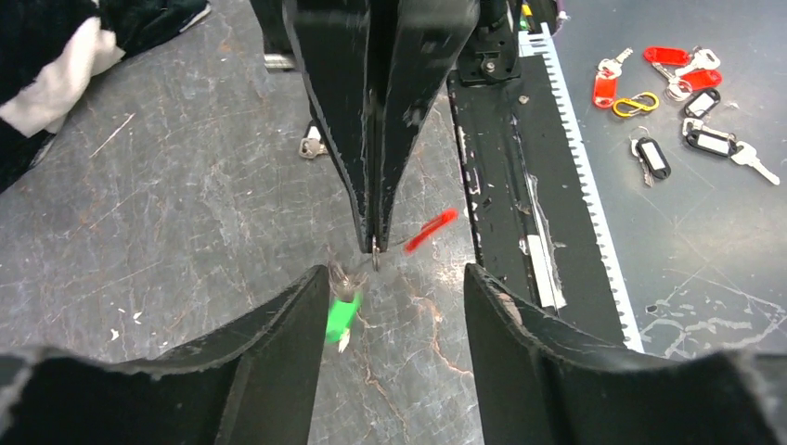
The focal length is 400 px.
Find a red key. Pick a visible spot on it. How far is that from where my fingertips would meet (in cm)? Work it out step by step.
Where the fingertips would meet: pixel (394, 274), depth ≈ 14.9 cm
Red key: pixel (667, 56), depth ≈ 45.3 cm
Ahead = object depth - fingertip depth = 45.3 - 14.9 = 30.4 cm
Right of the fingertips ≈ 30.8 cm
Down from the fingertips ≈ -21.0 cm
Straight-line distance = sqrt(ahead^2 + right^2 + down^2) = sqrt(30.4^2 + 30.8^2 + (-21.0)^2) = 48.1 cm
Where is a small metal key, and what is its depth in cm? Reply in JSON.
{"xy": [706, 60], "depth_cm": 44.7}
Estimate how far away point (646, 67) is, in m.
0.45
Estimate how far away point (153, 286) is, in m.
0.39
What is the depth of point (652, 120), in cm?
42.7
